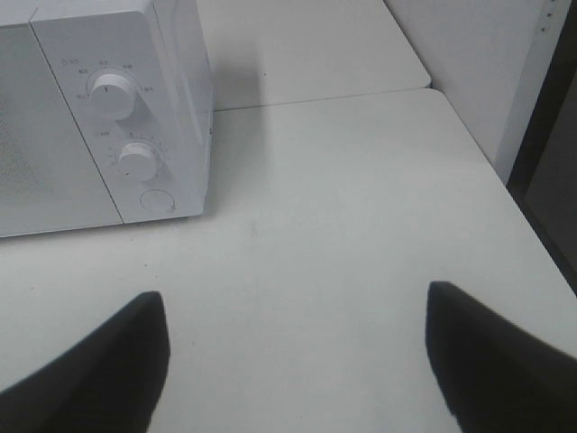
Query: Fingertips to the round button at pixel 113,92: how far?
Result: about 327 millimetres
